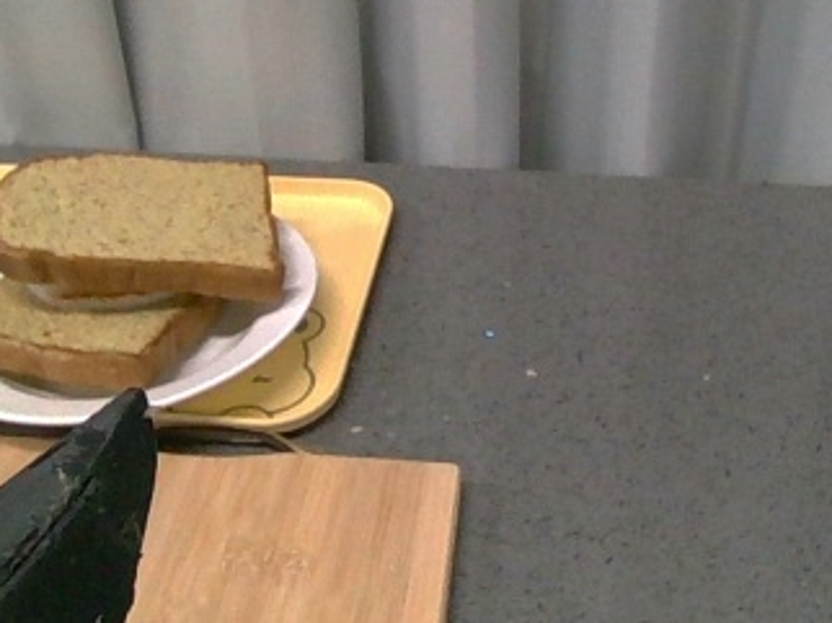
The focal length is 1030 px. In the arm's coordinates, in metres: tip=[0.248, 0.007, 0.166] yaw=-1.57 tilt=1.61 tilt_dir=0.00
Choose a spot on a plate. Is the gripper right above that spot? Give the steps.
Plate: at (249, 329)
Spot straight below the gripper: below the picture
Gap right in the picture: about -0.128 m
Gap up in the picture: about 0.347 m
Picture right, in the arm's axes = (cos(yaw), sin(yaw)) = (cos(-1.57), sin(-1.57)) = (0.001, -1.000)
Picture up, in the arm's axes = (-sin(yaw), cos(yaw)) = (1.000, 0.001)
Move = gap right * picture right + gap up * picture up = -0.128 * (0.001, -1.000) + 0.347 * (1.000, 0.001) = (0.347, 0.128) m
Target = tip + move = (0.248, 0.007) + (0.347, 0.128) = (0.595, 0.135) m
Length of the move = sqrt(0.347^2 + 0.128^2) = 0.370 m
Lined up (within 0.02 m)? 0.370 >= 0.02, so no
